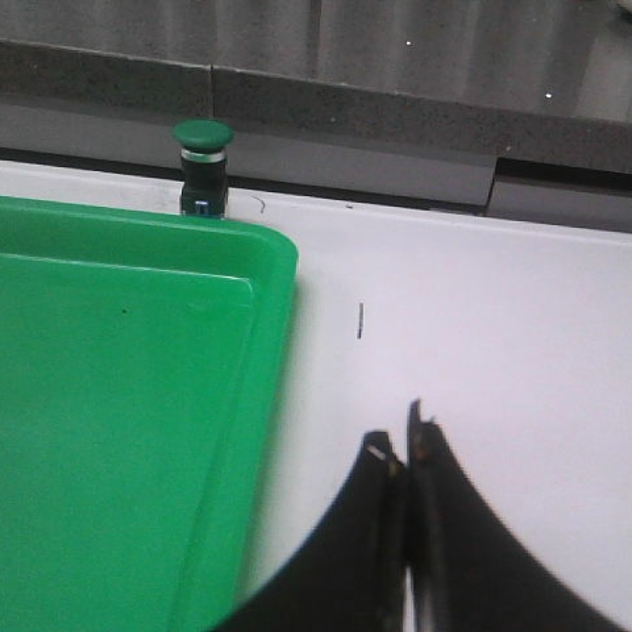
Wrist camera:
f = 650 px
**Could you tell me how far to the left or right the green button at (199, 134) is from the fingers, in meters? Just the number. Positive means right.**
-0.128

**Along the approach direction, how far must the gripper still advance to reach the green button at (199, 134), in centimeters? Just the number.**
32.7

